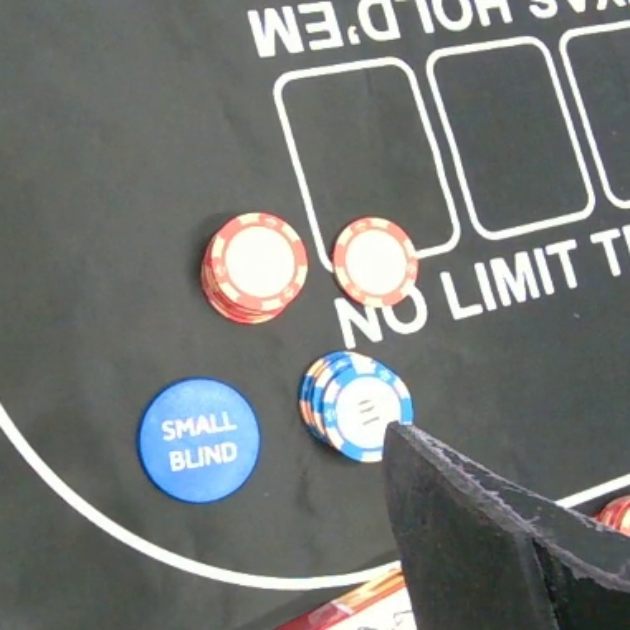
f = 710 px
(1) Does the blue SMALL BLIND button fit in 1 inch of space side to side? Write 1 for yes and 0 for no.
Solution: 0
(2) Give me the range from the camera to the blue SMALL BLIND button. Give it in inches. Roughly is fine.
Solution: Depth: 11 inches.
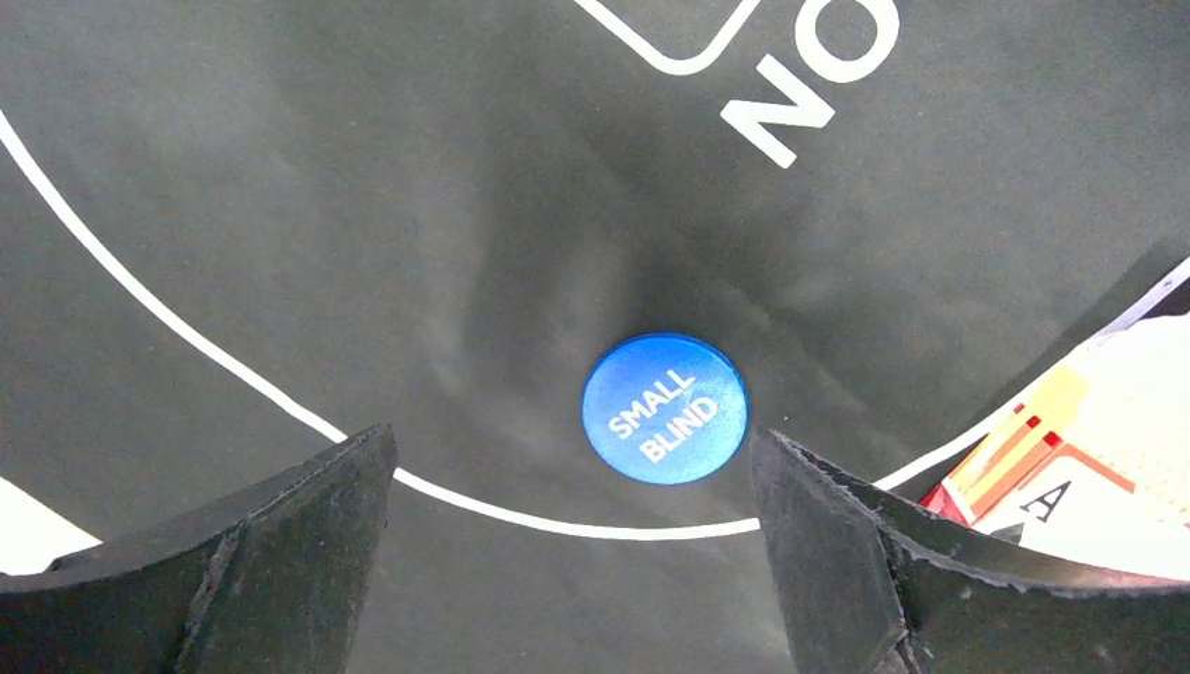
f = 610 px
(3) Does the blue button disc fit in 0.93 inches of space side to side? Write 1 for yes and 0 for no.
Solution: 0
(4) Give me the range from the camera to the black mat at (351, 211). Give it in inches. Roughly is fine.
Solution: Depth: 7 inches.
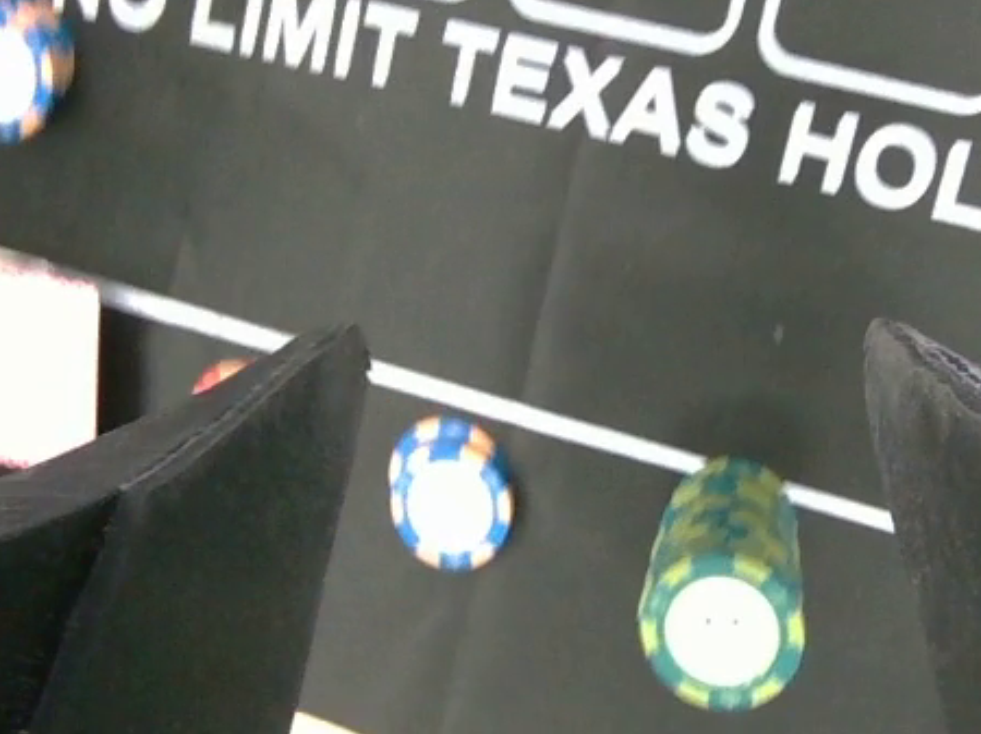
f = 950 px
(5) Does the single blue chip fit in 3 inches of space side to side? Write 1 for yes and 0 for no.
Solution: 1
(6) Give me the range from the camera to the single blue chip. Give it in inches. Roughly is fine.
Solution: Depth: 12 inches.
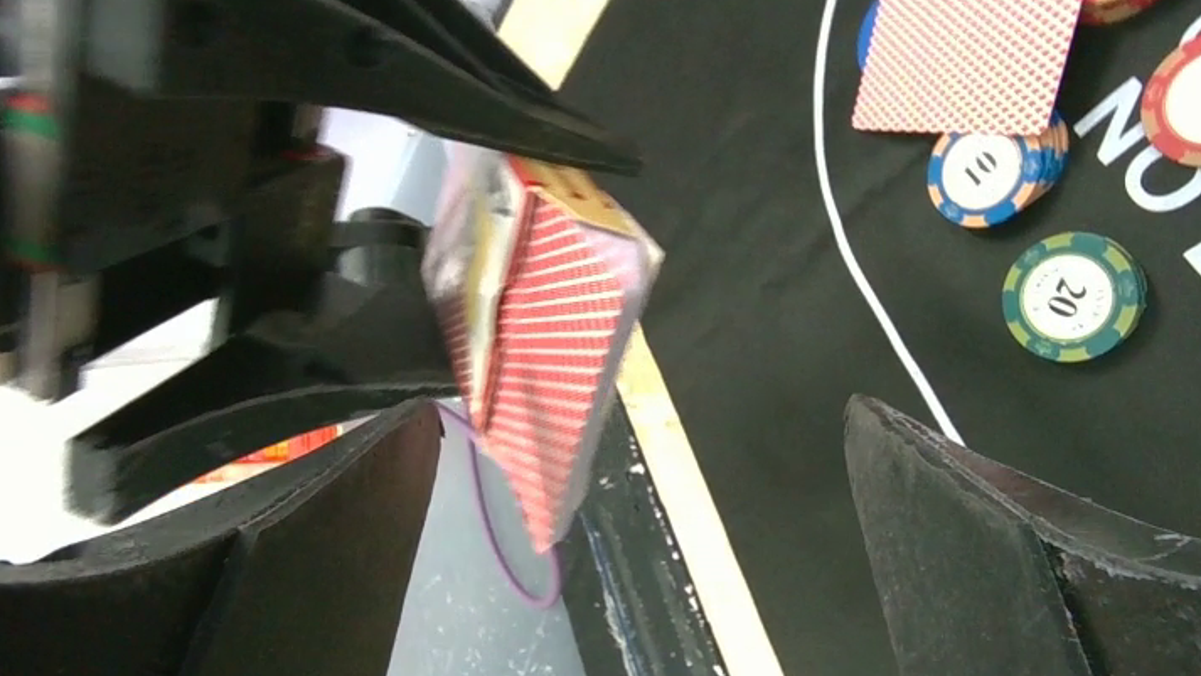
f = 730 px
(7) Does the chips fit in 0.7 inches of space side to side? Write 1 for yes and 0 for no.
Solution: 0
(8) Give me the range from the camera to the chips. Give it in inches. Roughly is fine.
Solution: Depth: 9 inches.
